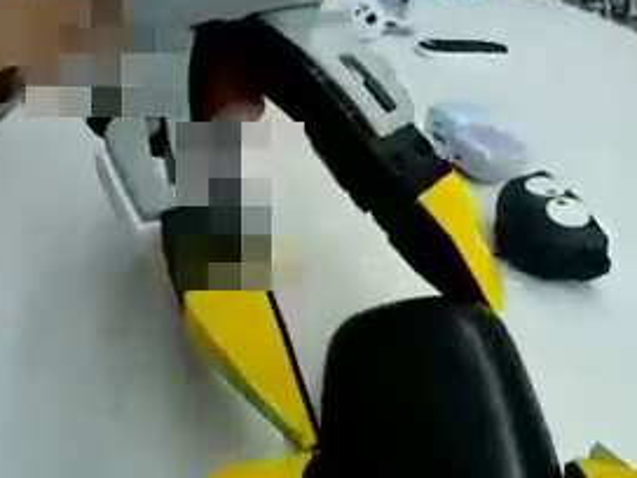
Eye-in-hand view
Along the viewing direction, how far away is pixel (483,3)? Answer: About 101.2 cm.
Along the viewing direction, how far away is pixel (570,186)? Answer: About 29.5 cm.
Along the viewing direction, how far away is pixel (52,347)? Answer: About 18.3 cm.
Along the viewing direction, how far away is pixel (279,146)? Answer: About 33.0 cm.
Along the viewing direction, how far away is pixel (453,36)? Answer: About 65.3 cm.
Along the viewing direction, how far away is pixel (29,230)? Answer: About 24.7 cm.
